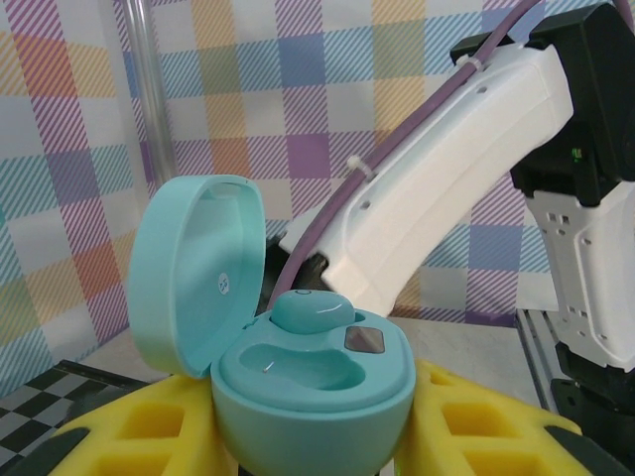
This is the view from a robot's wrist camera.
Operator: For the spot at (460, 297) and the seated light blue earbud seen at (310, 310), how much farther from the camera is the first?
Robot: 67.8 cm
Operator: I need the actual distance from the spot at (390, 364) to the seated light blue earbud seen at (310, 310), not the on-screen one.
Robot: 2.1 cm
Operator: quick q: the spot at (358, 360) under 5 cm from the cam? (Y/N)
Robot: N
